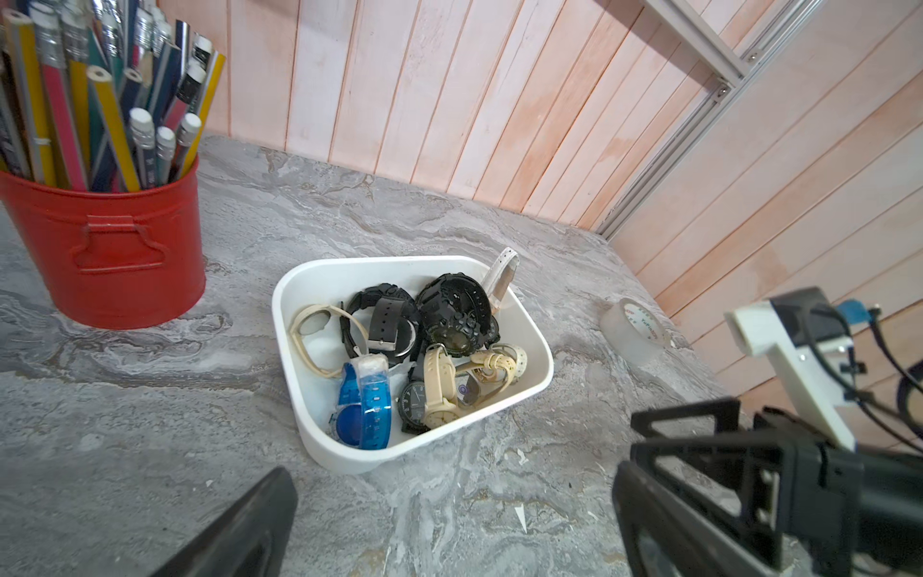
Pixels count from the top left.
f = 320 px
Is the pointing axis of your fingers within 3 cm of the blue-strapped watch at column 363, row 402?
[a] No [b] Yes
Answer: a
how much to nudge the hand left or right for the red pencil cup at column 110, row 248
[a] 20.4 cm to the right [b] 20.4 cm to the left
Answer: b
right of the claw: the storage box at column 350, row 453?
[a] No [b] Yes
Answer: a
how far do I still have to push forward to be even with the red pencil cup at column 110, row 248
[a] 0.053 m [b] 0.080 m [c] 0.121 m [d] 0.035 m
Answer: c
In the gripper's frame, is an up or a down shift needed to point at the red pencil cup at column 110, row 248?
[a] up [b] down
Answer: a
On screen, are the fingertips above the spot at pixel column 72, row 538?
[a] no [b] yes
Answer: b
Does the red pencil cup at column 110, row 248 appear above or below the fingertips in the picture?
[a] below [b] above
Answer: b
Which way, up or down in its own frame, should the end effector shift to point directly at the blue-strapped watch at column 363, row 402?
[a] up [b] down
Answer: b
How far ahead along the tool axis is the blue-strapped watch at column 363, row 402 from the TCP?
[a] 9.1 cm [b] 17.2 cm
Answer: a
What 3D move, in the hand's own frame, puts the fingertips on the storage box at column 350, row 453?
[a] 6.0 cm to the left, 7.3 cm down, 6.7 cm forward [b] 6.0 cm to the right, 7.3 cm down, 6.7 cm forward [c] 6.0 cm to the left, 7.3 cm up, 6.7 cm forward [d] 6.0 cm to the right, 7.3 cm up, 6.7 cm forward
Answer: a
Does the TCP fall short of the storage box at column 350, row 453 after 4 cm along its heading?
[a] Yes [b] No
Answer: a
